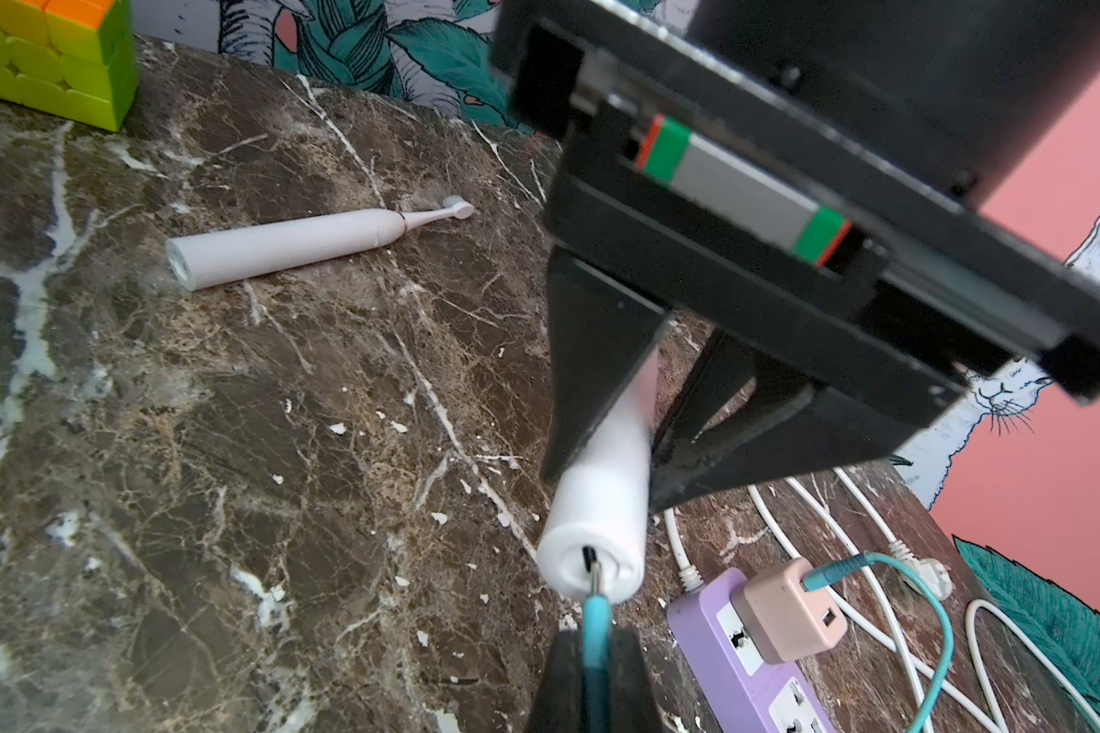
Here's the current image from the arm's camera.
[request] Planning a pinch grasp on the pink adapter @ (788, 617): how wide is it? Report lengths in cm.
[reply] 4.9cm.
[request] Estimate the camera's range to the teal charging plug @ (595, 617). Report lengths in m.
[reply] 0.090m.
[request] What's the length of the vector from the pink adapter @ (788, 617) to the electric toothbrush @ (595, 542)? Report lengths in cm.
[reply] 19.8cm.
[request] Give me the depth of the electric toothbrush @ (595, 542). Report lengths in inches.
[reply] 4.0in.
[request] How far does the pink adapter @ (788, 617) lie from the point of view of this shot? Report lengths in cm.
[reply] 24.7cm.
